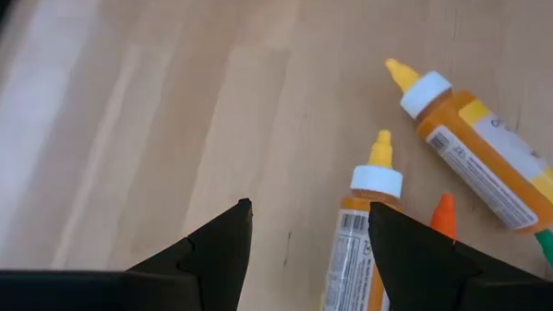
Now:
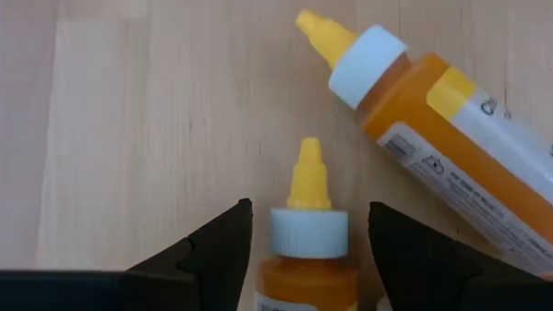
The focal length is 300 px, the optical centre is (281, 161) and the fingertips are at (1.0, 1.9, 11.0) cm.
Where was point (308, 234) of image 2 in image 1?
[377, 179]
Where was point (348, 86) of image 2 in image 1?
[412, 104]
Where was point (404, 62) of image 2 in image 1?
[448, 93]
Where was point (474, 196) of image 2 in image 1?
[482, 173]
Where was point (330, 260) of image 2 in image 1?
[389, 195]
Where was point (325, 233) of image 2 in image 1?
[387, 181]
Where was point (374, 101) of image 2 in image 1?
[426, 114]
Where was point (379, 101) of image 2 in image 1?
[430, 114]
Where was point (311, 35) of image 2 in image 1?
[393, 73]
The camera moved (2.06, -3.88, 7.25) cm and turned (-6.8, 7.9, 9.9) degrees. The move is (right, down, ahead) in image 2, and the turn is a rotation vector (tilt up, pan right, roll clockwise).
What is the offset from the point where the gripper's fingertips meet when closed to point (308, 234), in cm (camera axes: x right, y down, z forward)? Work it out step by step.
Match in image 1: (377, 179)
Lens distortion: small
Corrected for the turn = (377, 179) rotated by (6.8, -7.9, -9.9) degrees = (332, 131)
Shift in y = 131 − 234 = -103 px
Pixels from centre = 131 − 161 = -30 px
Depth = (focal length × move down − pixels from centre × move ahead) / shift = (300 × (-3.88) − (-30) × 7.25) / (-103) = (-1164 − (-217.5)) / (-103) = -946.5 / (-103) = 9.2 cm
Right of the camera = (x − centre x) × depth / focal length = (308 − 281) × 9.2 / 300 = 0.8 cm
Down from the camera = (y − centre y) × depth / focal length = (234 − 161) × 9.2 / 300 = 2.2 cm
From the fingertips = (right, down, depth) − fingertips = (0.8, 2.2, 9.2) − (1.0, 1.9, 11.0) = (-0.2, 0.3, -1.8) cm
If I closed now, would that point be between the fingertips? yes
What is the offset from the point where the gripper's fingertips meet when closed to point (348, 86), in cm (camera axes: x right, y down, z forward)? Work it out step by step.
Match in image 1: (412, 104)
Lens distortion: small
Corrected for the turn = (412, 104) rotated by (6.8, -7.9, -9.9) degrees = (355, 52)
Shift in y = 52 − 86 = -34 px
Pixels from centre = 52 − 161 = -109 px
Depth = (focal length × move down − pixels from centre × move ahead) / shift = (300 × (-3.88) − (-109) × 7.25) / (-34) = (-1164 − (-790.25)) / (-34) = -373.75 / (-34) = 11.0 cm
Right of the camera = (x − centre x) × depth / focal length = (348 − 281) × 11.0 / 300 = 2.5 cm
Down from the camera = (y − centre y) × depth / focal length = (86 − 161) × 11.0 / 300 = -2.8 cm
From the fingertips = (right, down, depth) − fingertips = (2.5, -2.8, 11.0) − (1.0, 1.9, 11.0) = (1.5, -4.7, 0.0) cm
If I closed now, would that point be between the fingertips? no
